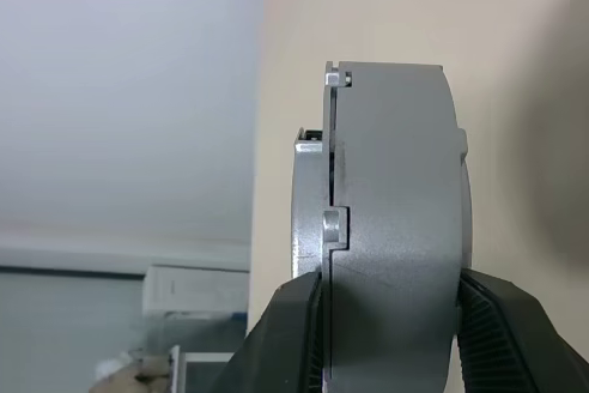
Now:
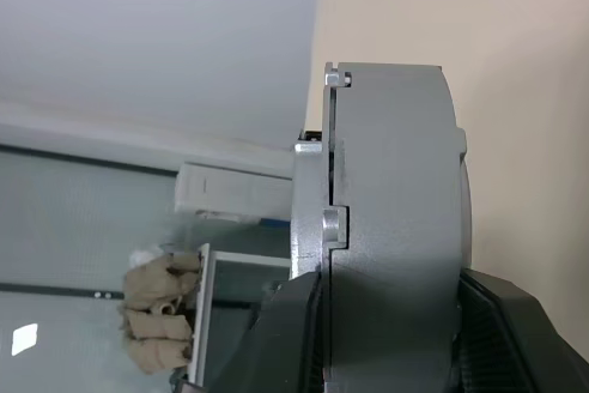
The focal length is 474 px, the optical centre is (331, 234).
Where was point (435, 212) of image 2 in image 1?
moved
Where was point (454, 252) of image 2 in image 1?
moved
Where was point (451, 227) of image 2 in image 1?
moved
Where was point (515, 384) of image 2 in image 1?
on the gripper
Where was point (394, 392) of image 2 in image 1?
on the gripper
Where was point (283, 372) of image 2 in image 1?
on the gripper
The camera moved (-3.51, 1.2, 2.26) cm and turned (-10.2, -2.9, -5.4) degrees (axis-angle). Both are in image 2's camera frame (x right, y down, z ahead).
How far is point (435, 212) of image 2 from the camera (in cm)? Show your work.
Same point in image 1: it moved, so can't triangulate
Depth by eye ≈ 9.2 cm
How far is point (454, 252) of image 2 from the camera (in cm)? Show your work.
Same point in image 1: it moved, so can't triangulate
Depth by eye ≈ 9.1 cm
